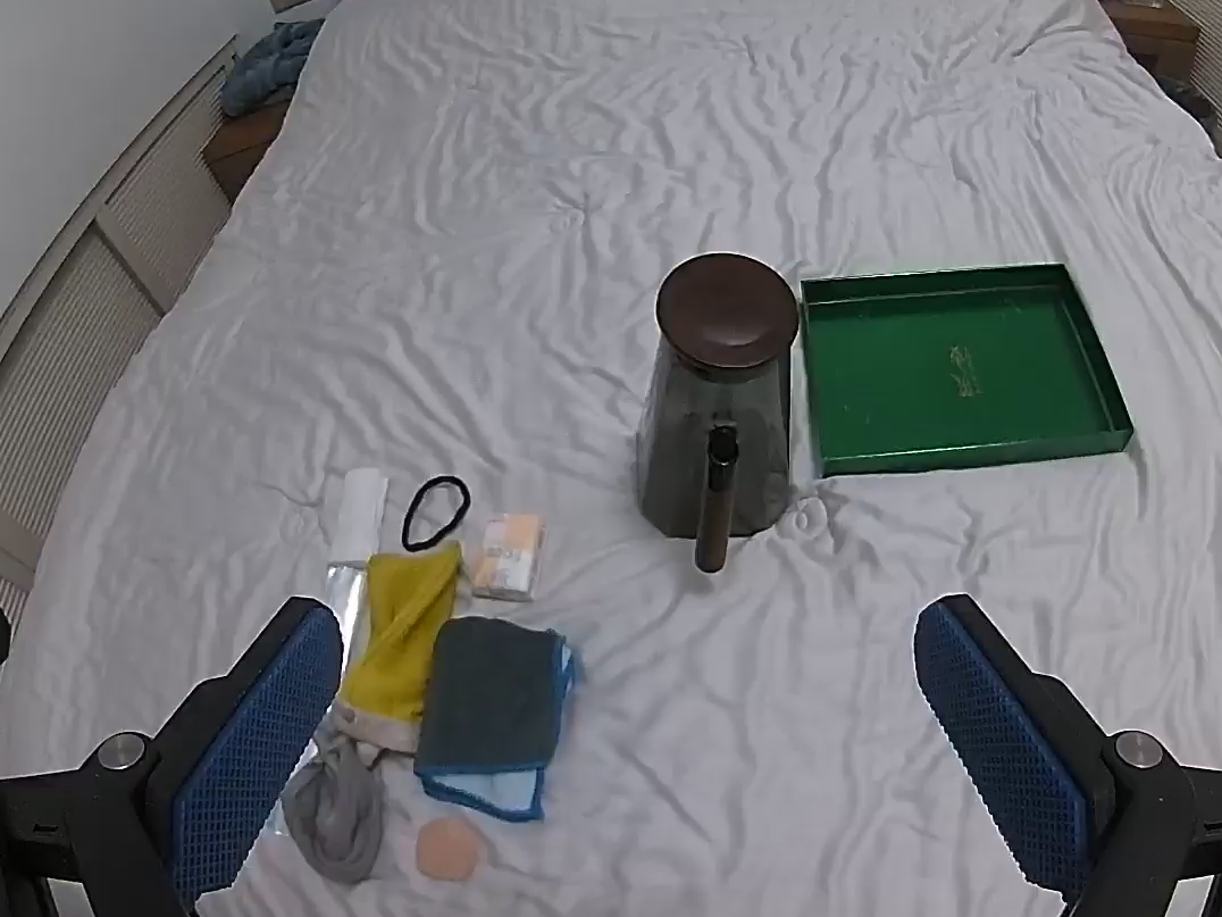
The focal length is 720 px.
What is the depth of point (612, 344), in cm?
70.4
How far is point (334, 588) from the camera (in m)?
0.588
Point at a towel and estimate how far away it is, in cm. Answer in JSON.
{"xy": [494, 716], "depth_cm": 47.8}
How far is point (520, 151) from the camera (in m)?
0.968
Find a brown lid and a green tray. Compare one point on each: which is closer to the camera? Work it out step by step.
Brown lid: pixel (728, 310), depth: about 43.4 cm
Green tray: pixel (960, 369), depth: about 60.7 cm
Comparison: 43.4 < 60.7
Closer: brown lid
